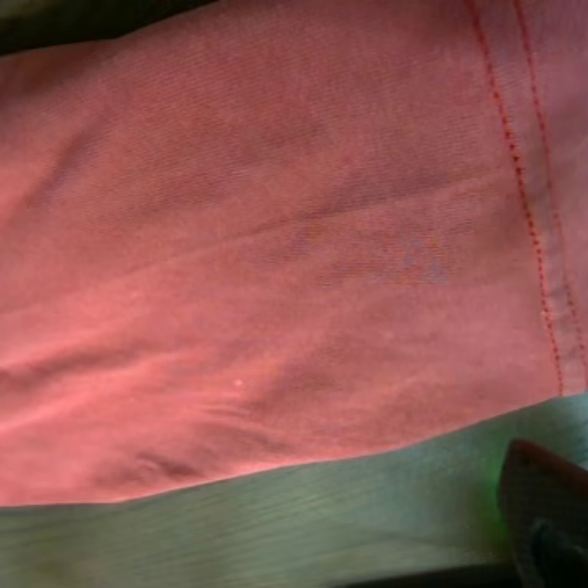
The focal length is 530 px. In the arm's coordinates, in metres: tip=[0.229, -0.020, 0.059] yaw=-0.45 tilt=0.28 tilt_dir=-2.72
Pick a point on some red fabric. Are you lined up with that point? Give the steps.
Red fabric: at (190, 253)
Spot straight below the gripper: (275, 287)
Gap right in the image ≈ -0.023 m
Gap up in the image ≈ 0.009 m
Image right, in the arm's axes = (cos(yaw), sin(yaw)) = (cos(-0.45), sin(-0.45)) = (0.900, -0.435)
Image up, in the arm's axes = (-sin(yaw), cos(yaw)) = (0.435, 0.900)
Move = gap right × image right + gap up × image up = -0.023 × (0.900, -0.435) + 0.009 × (0.435, 0.900) = (-0.017, 0.018) m
Goal = tip + move = (0.229, -0.020) + (-0.017, 0.018) = (0.212, -0.002) m
Distance to move = √((-0.017)² + 0.018²) = 0.025 m
Lined up (within 0.02 m)? 0.025 ≥ 0.02, so no
